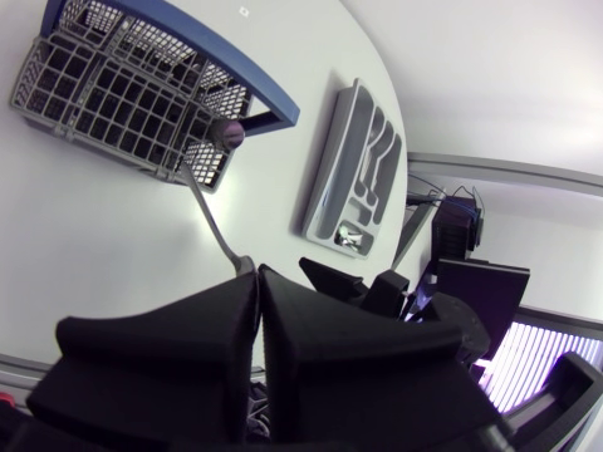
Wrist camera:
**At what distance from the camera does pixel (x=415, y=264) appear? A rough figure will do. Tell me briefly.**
Looks like 1222 mm.

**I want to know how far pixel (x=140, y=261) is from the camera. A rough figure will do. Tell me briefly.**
That's 333 mm.

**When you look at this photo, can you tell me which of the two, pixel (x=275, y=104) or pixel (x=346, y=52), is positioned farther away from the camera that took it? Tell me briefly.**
Pixel (x=346, y=52) is further.

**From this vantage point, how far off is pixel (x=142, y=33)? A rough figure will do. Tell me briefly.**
Pixel (x=142, y=33) sits about 182 mm away.

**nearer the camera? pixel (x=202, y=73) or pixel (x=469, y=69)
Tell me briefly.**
It looks like pixel (x=202, y=73) is nearer.

